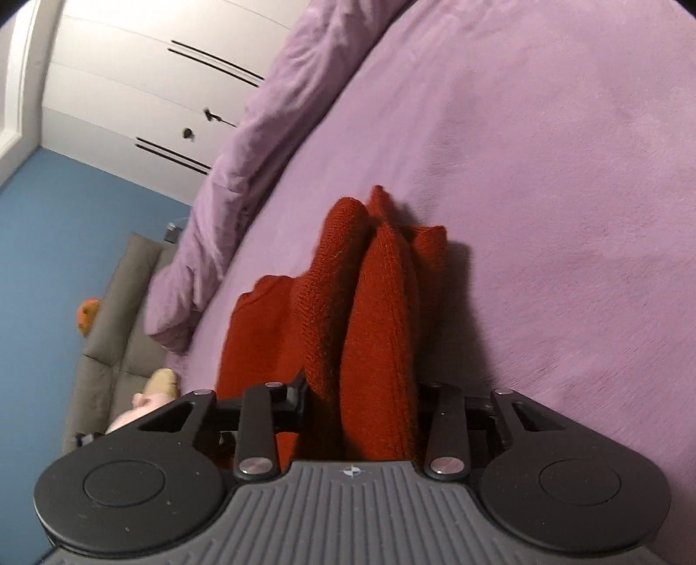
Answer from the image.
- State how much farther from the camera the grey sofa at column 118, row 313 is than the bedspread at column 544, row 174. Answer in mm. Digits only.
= 1270
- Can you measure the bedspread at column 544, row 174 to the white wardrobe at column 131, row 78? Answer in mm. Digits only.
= 2391
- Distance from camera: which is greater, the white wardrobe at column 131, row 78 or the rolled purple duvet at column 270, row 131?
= white wardrobe
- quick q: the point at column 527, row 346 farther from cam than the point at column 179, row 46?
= no
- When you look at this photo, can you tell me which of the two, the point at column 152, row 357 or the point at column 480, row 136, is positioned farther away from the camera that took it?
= point at column 152, row 357
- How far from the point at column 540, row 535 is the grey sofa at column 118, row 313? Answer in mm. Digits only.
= 1840
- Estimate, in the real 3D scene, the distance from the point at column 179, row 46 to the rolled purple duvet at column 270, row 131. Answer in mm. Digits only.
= 1587
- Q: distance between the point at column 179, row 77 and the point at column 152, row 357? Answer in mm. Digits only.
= 1670
